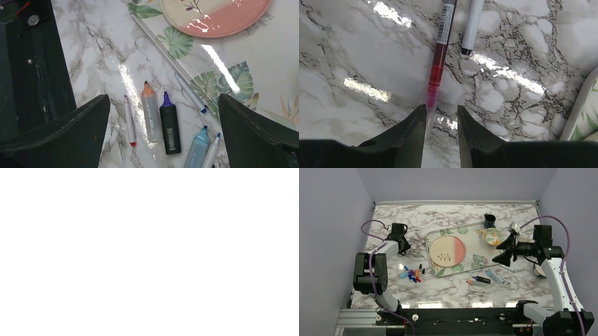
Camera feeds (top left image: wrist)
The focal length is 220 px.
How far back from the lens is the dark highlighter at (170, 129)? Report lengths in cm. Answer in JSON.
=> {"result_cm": 34.8}
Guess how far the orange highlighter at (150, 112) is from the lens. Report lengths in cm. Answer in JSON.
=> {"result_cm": 36.4}
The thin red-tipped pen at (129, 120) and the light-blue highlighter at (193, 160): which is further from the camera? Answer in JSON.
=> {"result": "thin red-tipped pen"}
